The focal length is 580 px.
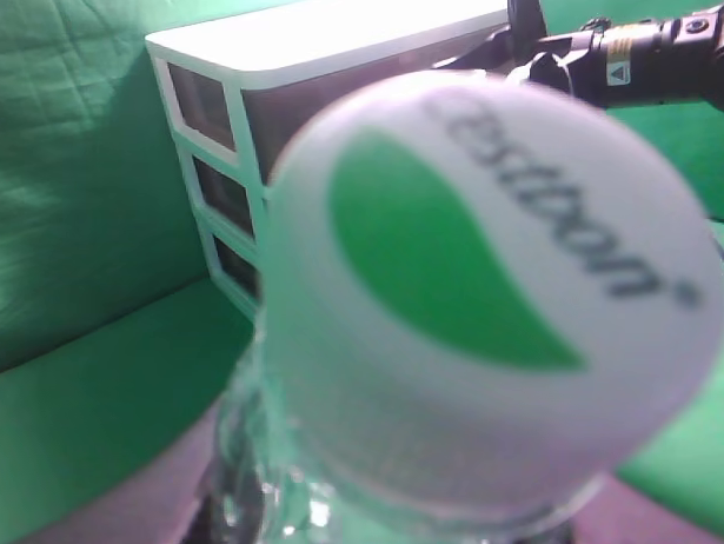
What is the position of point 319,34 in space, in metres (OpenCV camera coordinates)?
(-0.038, -0.215, 0.522)

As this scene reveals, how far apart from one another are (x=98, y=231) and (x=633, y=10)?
26.56 inches

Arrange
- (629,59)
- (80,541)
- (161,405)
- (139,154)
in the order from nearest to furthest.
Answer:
1. (80,541)
2. (629,59)
3. (161,405)
4. (139,154)

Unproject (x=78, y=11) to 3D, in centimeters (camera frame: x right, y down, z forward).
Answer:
(-26.7, -24.5, 54.3)

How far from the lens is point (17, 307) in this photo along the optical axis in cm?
61.6

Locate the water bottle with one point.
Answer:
(479, 289)

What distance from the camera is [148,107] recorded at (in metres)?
0.623

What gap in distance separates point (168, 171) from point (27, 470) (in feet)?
1.091

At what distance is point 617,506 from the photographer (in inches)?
2.82

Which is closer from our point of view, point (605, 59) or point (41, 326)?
point (605, 59)

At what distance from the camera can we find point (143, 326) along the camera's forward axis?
2.193 ft

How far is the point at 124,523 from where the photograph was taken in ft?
0.220

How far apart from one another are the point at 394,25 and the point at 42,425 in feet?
1.632

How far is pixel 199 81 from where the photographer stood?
54.2cm

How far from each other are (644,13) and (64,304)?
2.452 feet

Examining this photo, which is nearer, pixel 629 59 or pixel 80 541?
pixel 80 541

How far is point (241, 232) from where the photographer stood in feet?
1.976

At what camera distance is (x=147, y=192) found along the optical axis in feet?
2.163
